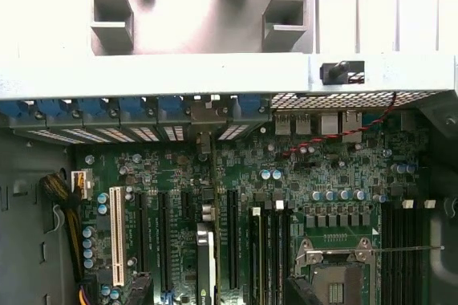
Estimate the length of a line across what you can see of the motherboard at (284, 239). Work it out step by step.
Real span ≈ 31.4 cm
Endpoints: (83, 263), (424, 223)
Span in pixels = sqrt((424 - 83)^2 + (263 - 223)^2) = 343 px
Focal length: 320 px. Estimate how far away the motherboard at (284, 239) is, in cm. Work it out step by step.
Depth = focal length * real span / span in pixels = 320 * 31.4 / 343 = 29.3 cm
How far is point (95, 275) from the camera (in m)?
0.281
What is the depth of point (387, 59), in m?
0.136
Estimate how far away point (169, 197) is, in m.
0.282
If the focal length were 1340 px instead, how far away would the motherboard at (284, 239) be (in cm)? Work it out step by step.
Depth = focal length * real span / span in pixels = 1340 * 31.4 / 343 = 122.7 cm
